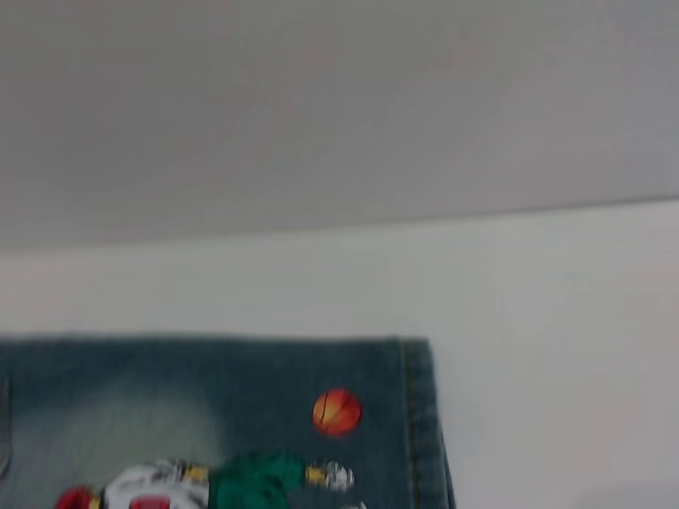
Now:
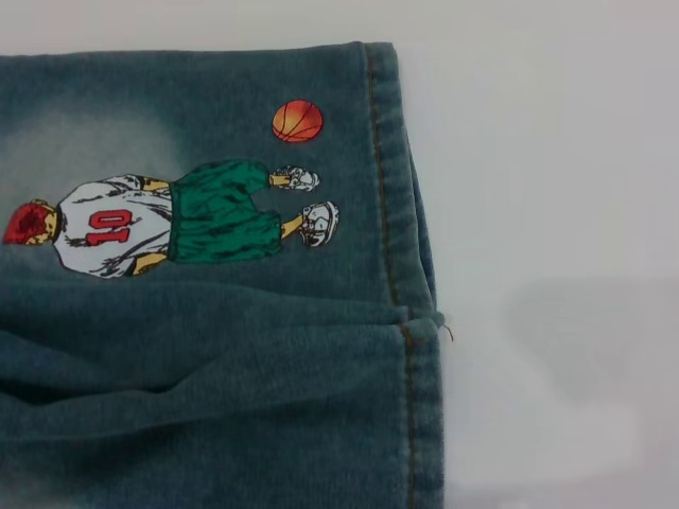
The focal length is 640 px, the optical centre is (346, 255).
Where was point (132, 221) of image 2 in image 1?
[169, 508]
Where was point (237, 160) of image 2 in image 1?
[276, 450]
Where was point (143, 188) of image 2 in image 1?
[184, 473]
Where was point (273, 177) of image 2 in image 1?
[309, 469]
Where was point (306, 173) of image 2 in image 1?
[341, 468]
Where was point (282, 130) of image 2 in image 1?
[322, 420]
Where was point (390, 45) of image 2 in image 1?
[427, 341]
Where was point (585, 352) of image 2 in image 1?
out of view
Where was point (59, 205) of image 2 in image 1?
[104, 488]
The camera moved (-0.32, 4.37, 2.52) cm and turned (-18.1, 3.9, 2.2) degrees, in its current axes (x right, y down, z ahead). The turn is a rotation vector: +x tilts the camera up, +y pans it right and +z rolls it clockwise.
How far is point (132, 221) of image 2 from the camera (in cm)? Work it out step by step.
In image 1: (169, 508)
Lens distortion: small
Without the rotation = (169, 508) rotated by (18.1, -3.9, -2.2) degrees = (141, 303)
Disparity in y = 303 - 221 = 82 px
Pixels from centre = 303 - 255 = 48 px
Depth = (focal length * move down - pixels from centre * move ahead) / disparity = (640 * 4.37 - 48 * 2.52) / 82 = (2796.8 - 120.96) / 82 = 2675.84 / 82 = 32.6 cm
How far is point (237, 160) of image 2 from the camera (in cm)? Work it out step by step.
In image 1: (276, 450)
Lens distortion: small
Without the rotation = (276, 450) rotated by (18.1, -3.9, -2.2) degrees = (239, 246)
Disparity in y = 246 - 160 = 86 px
Pixels from centre = 246 - 255 = -9 px
Depth = (focal length * move down - pixels from centre * move ahead) / disparity = (640 * 4.37 - (-9) * 2.52) / 86 = (2796.8 - (-22.68)) / 86 = 2819.48 / 86 = 32.8 cm
